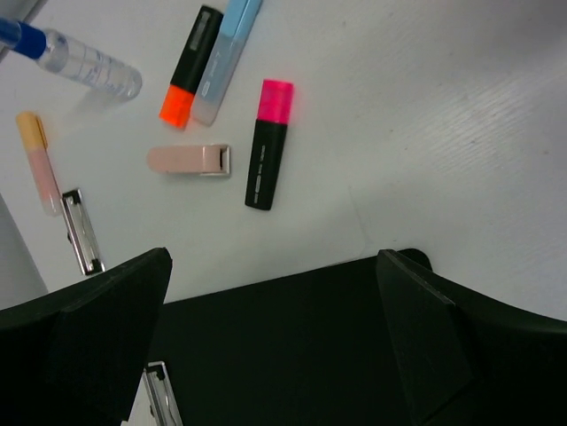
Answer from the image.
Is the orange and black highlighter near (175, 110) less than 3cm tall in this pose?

yes

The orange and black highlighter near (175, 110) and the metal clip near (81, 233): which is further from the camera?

metal clip

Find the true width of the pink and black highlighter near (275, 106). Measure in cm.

2.5

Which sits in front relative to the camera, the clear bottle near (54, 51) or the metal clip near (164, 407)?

clear bottle

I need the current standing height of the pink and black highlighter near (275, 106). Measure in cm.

1.6

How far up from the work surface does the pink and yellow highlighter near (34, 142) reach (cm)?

1.6

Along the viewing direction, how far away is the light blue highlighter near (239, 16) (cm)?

27.5

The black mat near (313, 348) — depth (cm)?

29.4

